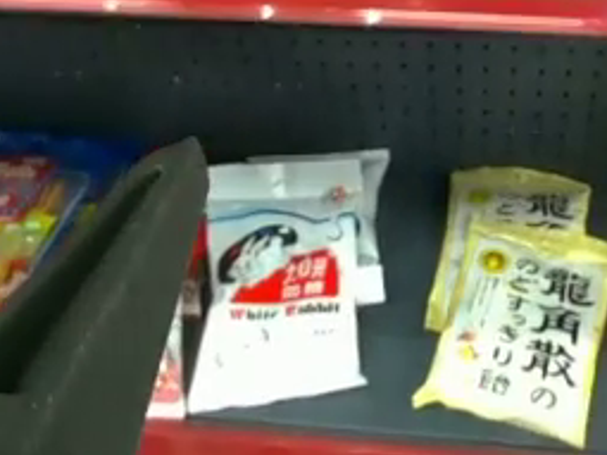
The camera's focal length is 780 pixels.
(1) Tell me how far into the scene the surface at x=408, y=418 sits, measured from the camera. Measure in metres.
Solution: Roughly 0.601 m.
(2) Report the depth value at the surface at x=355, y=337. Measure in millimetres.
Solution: Around 641 mm.
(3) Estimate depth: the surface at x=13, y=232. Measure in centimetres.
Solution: 76.0 cm, roughly.
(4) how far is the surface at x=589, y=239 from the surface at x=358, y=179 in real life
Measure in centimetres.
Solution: Approximately 21.5 cm.
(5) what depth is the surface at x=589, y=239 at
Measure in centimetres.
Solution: Roughly 66.7 cm.
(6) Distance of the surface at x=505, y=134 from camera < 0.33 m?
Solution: No.
